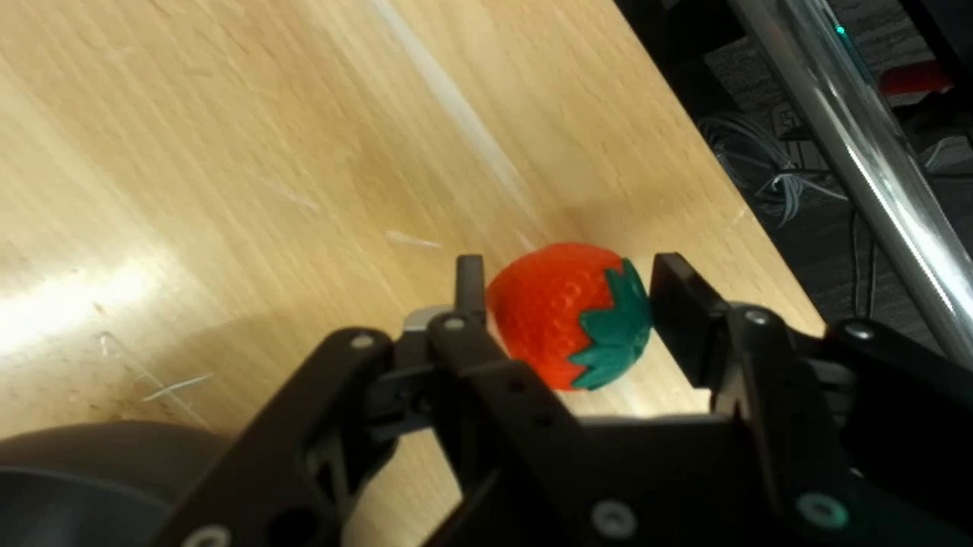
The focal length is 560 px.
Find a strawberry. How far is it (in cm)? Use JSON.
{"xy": [547, 308], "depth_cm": 14.6}
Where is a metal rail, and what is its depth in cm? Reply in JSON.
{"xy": [859, 153], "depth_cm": 22.7}
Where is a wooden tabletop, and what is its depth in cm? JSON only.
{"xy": [229, 191], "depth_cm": 18.4}
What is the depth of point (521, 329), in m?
0.149
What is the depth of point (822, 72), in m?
0.219
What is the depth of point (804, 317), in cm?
18.8
